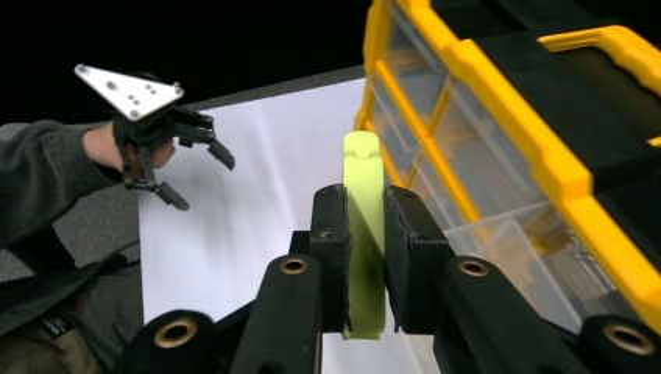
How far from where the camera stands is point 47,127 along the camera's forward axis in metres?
0.441

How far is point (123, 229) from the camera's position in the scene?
46.82 inches

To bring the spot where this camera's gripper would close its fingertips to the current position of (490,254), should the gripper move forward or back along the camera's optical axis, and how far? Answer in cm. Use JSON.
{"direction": "forward", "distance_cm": 9.9}

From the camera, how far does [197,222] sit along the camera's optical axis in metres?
0.503

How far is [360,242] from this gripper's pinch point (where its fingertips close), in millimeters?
25

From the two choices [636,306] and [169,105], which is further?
[169,105]

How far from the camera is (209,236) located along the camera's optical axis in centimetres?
49.2

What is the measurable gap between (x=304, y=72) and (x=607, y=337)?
4.523 feet

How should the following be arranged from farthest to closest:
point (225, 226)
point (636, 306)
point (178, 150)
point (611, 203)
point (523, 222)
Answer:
point (178, 150) > point (225, 226) > point (523, 222) > point (611, 203) > point (636, 306)

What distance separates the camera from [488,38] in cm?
24.2

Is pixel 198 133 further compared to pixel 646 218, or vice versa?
pixel 198 133

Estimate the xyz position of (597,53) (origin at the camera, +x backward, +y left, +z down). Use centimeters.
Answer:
(-26.5, -21.1, -10.5)

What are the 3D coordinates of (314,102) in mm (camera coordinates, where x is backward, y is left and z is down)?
(-652, 31, -163)

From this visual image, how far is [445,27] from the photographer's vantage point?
262 mm

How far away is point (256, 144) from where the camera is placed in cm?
58.8

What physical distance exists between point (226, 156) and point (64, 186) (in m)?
0.220

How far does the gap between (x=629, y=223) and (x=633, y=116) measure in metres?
0.101

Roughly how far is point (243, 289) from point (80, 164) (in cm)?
26.3

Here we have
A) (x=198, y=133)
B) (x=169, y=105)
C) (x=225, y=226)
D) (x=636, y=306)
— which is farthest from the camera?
(x=225, y=226)

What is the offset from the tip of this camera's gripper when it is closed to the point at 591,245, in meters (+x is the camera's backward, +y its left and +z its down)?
(-0.055, -0.121, 0.023)

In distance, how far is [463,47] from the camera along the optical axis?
0.235m

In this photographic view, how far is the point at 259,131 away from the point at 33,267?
0.462 m

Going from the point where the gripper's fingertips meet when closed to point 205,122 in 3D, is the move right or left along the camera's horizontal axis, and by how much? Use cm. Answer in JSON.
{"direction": "left", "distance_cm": 16.7}

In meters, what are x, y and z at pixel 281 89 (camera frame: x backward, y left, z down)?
(-1.342, 0.193, -0.385)

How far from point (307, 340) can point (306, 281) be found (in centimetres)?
1.4

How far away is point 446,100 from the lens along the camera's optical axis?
0.278 meters

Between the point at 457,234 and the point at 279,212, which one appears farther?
the point at 279,212
